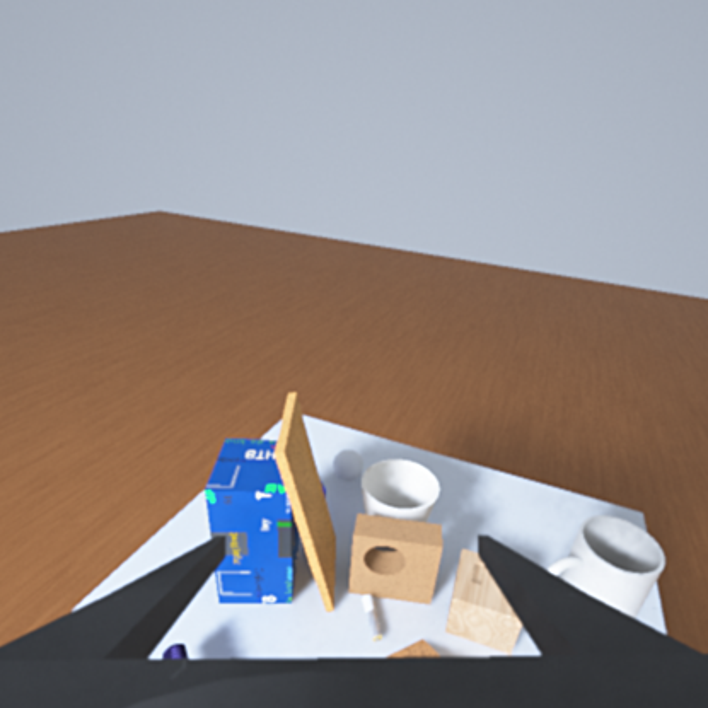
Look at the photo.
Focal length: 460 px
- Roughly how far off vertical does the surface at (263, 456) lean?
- about 90 degrees
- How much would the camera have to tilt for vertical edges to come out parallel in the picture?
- about 25 degrees
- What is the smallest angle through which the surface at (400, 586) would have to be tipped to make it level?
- about 90 degrees
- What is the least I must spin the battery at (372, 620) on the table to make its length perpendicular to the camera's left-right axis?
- about 12 degrees
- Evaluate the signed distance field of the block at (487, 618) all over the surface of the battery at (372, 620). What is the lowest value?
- about 62 mm
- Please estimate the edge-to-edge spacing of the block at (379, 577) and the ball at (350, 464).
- about 135 mm
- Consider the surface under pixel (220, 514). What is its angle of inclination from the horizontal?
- about 90 degrees
